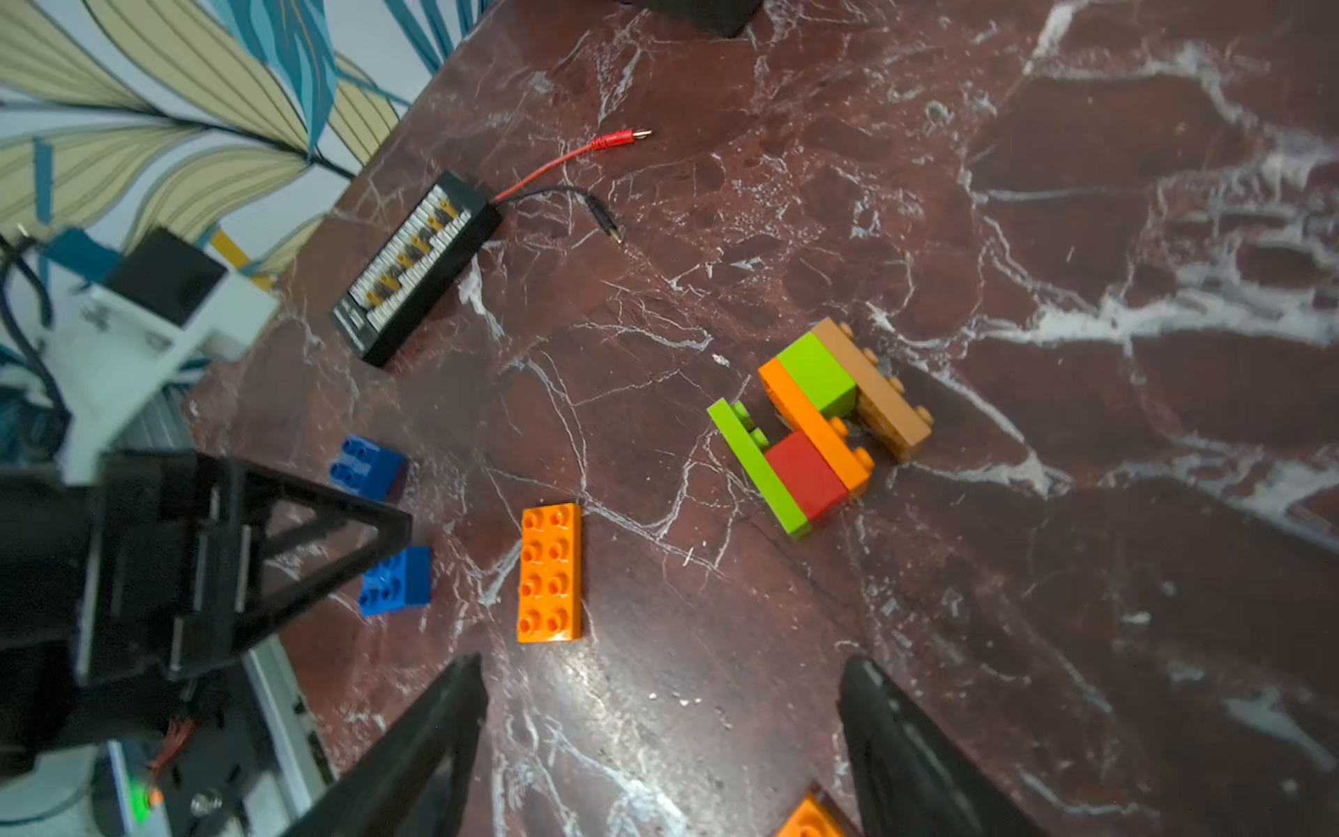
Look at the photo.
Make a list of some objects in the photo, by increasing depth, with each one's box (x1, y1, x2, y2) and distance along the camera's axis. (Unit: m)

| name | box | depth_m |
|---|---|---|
| brown toy brick | [812, 318, 933, 462] | 0.188 |
| orange toy brick | [759, 359, 873, 495] | 0.190 |
| red toy brick | [765, 431, 849, 522] | 0.197 |
| green toy brick | [778, 333, 857, 418] | 0.206 |
| green toy brick | [708, 399, 810, 538] | 0.213 |
| orange toy brick | [517, 504, 581, 643] | 0.241 |

